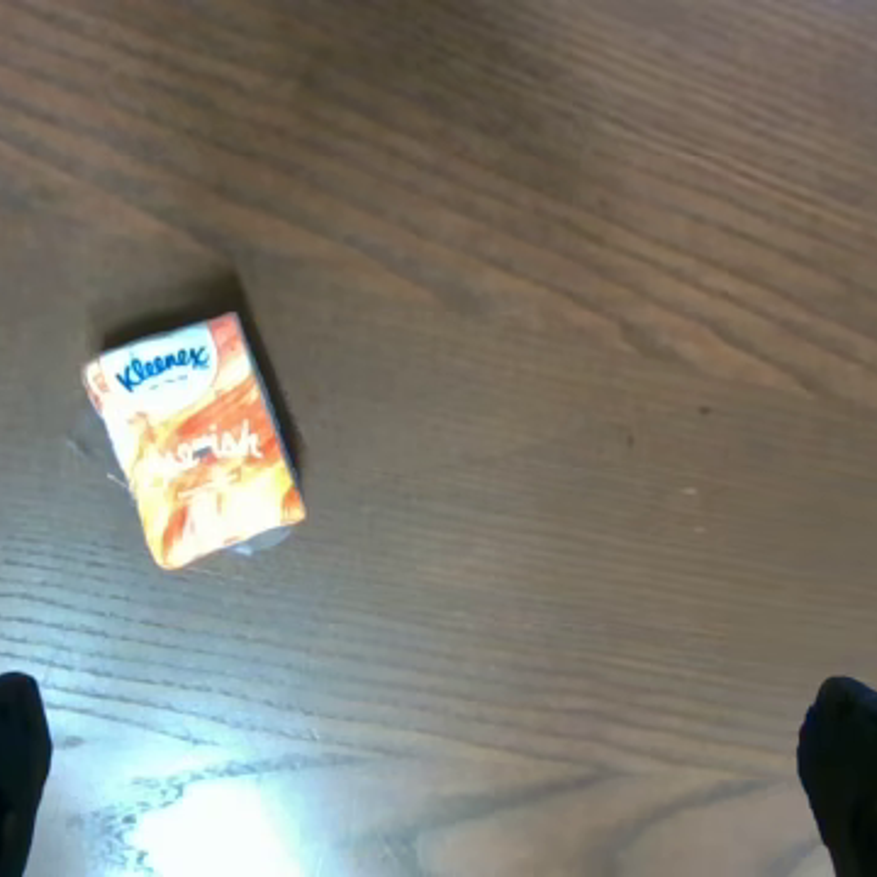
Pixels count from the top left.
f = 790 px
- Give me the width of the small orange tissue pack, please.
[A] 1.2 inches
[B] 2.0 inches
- [B] 2.0 inches
